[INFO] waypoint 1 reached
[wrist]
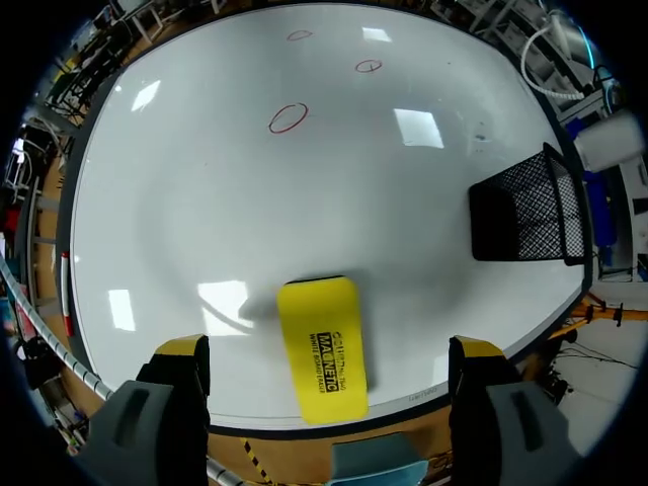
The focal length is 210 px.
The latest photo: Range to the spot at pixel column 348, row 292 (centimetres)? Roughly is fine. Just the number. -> 13
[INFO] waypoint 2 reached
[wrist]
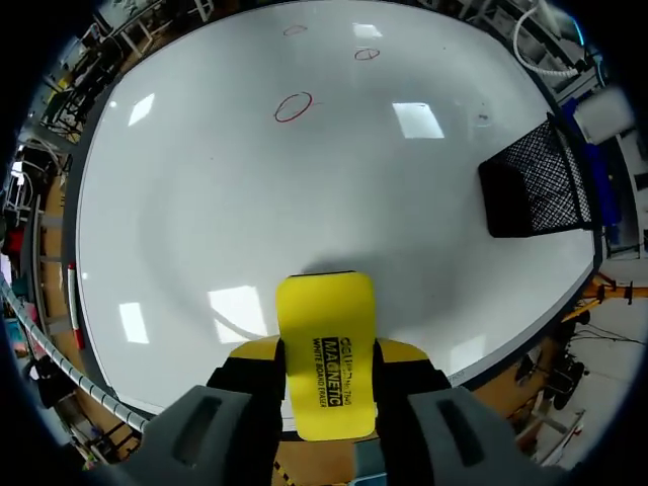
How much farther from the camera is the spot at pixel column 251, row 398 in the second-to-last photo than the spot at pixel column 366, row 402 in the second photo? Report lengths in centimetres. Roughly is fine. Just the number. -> 5
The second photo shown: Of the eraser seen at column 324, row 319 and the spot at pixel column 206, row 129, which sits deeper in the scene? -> spot at pixel column 206, row 129
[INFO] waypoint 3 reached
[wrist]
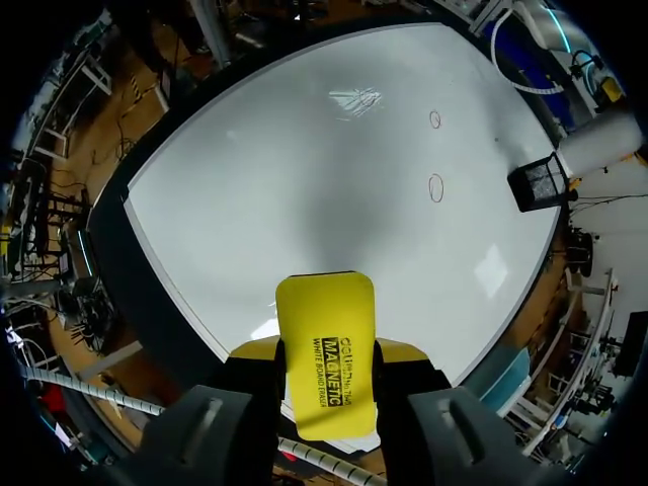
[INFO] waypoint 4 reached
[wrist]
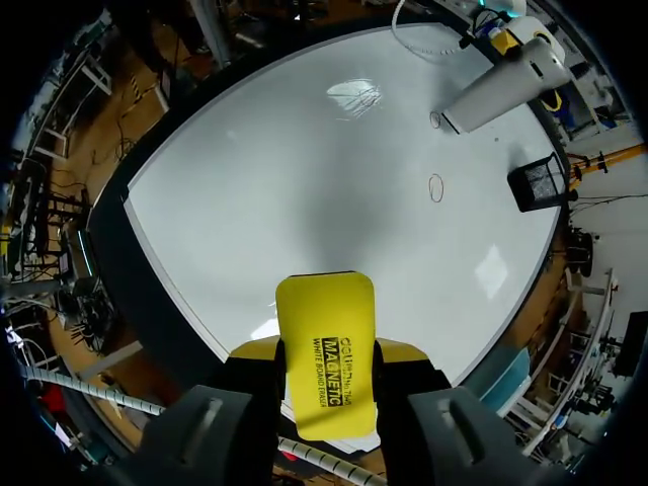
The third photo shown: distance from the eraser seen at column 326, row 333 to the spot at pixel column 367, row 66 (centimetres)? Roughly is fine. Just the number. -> 37
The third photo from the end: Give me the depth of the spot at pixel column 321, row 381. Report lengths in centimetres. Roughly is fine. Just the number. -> 9
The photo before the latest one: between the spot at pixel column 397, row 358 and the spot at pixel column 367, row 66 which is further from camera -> spot at pixel column 367, row 66
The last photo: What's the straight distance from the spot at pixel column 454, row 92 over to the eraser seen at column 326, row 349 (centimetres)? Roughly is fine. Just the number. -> 43
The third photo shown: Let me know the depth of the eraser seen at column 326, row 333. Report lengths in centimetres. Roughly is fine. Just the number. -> 9
